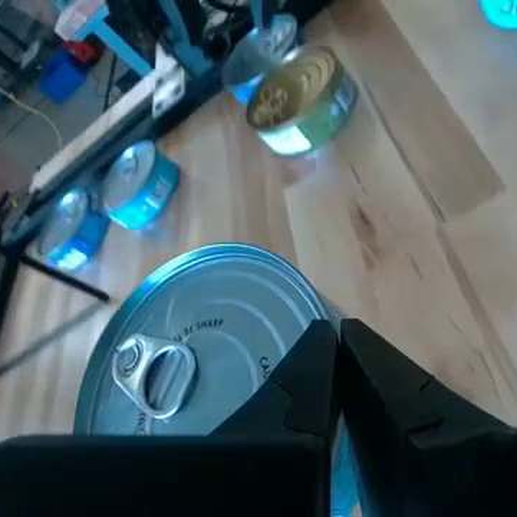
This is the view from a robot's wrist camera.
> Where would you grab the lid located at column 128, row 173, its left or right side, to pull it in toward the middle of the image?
right
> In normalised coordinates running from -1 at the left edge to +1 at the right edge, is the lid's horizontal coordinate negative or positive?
negative
